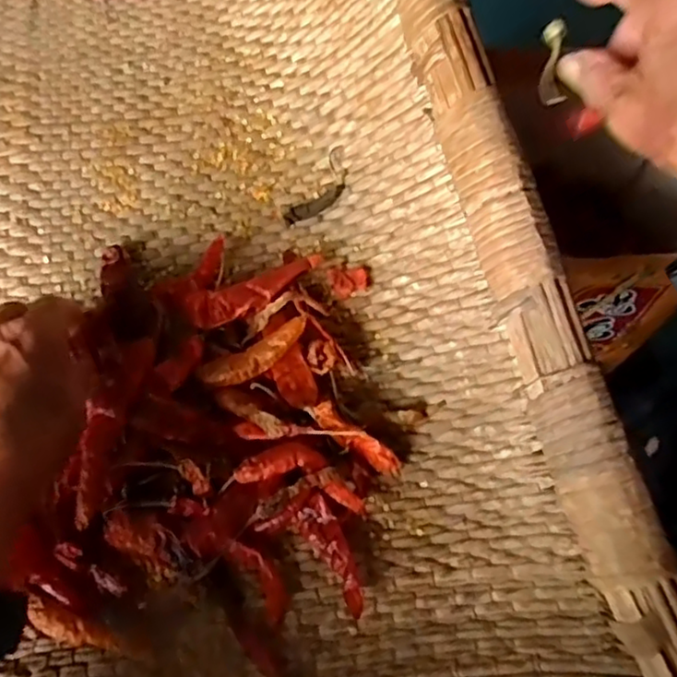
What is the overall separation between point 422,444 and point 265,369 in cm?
10.0

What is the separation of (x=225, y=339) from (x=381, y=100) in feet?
0.625

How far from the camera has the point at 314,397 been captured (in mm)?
371

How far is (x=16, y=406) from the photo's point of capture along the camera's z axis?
0.279 m

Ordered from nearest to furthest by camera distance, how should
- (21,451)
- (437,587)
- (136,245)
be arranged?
(21,451) → (437,587) → (136,245)

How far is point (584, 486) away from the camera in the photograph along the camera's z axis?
1.062 ft

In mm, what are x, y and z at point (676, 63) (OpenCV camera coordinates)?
(138, -112, 266)

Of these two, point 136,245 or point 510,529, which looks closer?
point 510,529

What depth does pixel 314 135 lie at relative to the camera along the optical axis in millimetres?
461

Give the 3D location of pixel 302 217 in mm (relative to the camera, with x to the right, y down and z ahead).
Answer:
(-24, -81, 436)

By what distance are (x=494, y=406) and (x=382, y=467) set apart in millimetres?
71

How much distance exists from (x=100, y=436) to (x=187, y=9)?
1.192 ft

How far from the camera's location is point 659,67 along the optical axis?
27.3 centimetres

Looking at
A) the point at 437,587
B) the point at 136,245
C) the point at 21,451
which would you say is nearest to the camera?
the point at 21,451

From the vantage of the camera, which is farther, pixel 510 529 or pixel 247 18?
pixel 247 18

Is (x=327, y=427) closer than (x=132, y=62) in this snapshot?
Yes

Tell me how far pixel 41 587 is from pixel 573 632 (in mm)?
264

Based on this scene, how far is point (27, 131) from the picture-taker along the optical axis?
457 mm

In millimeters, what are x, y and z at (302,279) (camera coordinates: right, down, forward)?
(-23, -38, 420)

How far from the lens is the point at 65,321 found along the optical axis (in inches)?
12.96

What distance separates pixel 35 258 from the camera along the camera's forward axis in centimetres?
41.1

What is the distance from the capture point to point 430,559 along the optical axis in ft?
1.131

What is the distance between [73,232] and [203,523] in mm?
212
